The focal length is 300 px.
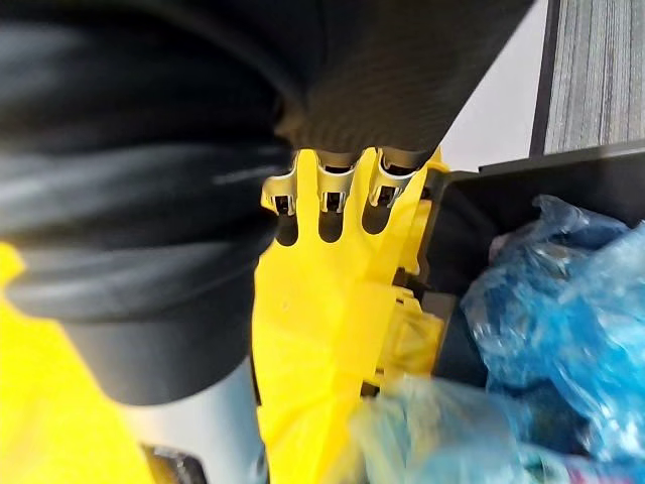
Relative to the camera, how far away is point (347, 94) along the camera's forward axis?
6.4 centimetres

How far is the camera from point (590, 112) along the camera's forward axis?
1.950 ft

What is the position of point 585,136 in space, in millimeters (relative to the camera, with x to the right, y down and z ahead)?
(535, -233, 590)

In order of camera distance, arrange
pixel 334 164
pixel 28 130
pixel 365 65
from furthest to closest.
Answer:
pixel 334 164 → pixel 365 65 → pixel 28 130

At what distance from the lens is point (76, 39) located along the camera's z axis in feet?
0.11

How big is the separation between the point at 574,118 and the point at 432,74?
0.79 meters

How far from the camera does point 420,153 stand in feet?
0.33

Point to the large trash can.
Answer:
(464, 218)

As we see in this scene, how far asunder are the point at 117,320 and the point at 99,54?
36 mm

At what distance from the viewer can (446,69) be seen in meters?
0.06

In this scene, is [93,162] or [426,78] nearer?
[93,162]

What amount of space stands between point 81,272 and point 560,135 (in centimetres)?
82.0

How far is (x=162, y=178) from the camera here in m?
0.04

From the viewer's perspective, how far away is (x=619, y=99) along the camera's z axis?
1.844 ft

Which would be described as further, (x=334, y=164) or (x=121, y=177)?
(x=334, y=164)

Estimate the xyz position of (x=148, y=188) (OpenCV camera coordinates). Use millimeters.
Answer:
(-23, -10, 43)

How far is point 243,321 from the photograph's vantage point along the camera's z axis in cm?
6.0

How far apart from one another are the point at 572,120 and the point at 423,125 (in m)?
0.78
